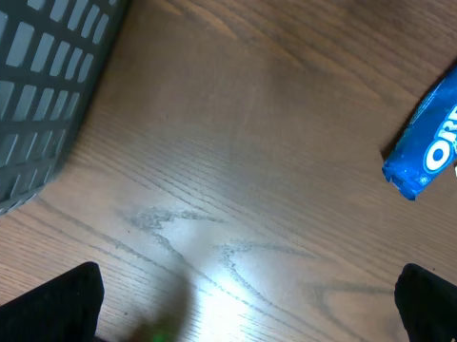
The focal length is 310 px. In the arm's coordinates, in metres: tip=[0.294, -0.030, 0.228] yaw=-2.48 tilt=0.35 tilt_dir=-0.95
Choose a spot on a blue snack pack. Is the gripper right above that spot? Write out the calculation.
Blue snack pack: at (452, 112)
Spot straight below the gripper: (242, 179)
Gap right in the picture ≈ 0.199 m
Gap up in the picture ≈ 0.070 m
Picture right, in the arm's axes = (cos(yaw), sin(yaw)) = (cos(-2.48), sin(-2.48)) = (-0.789, -0.614)
Picture up, in the arm's axes = (-sin(yaw), cos(yaw)) = (0.614, -0.789)
Move = gap right * picture right + gap up * picture up = 0.199 * (-0.789, -0.614) + 0.070 * (0.614, -0.789) = (-0.114, -0.177) m
Goal = tip + move = (0.294, -0.030) + (-0.114, -0.177) = (0.180, -0.207) m
Length of the move = sqrt((-0.114)^2 + (-0.177)^2) = 0.211 m
Lined up (within 0.02 m)? 0.211 >= 0.02, so no
